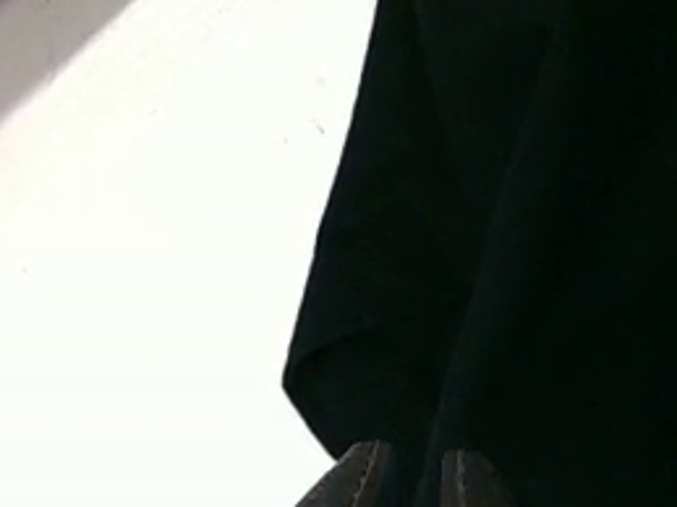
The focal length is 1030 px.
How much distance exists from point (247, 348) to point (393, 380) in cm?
4.5

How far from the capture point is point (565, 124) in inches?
8.36

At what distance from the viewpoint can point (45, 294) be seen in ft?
0.96

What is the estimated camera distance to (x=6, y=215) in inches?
11.60

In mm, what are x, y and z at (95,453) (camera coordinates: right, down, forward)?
(-68, 57, 295)

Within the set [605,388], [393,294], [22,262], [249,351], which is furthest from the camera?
[22,262]

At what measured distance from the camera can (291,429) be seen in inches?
10.61

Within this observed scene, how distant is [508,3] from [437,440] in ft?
0.31

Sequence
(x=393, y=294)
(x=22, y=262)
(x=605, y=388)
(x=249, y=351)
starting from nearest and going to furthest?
(x=605, y=388), (x=393, y=294), (x=249, y=351), (x=22, y=262)

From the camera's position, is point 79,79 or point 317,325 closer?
point 317,325

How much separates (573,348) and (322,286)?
0.213 ft

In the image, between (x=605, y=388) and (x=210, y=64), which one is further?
(x=210, y=64)

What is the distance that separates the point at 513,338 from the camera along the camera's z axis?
0.22m

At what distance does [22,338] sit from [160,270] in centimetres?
5.1

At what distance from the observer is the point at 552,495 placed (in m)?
0.23

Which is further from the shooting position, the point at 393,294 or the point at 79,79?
the point at 79,79

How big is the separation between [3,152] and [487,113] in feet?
0.46

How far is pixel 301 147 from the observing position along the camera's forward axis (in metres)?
0.26

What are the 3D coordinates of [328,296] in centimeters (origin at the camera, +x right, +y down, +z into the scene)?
(-0.2, 1.1, 25.3)

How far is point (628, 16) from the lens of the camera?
0.689 feet

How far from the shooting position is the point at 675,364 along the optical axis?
0.716 feet

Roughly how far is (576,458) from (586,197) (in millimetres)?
60

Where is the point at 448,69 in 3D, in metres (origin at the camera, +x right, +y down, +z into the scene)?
(0.024, -0.040, 0.226)
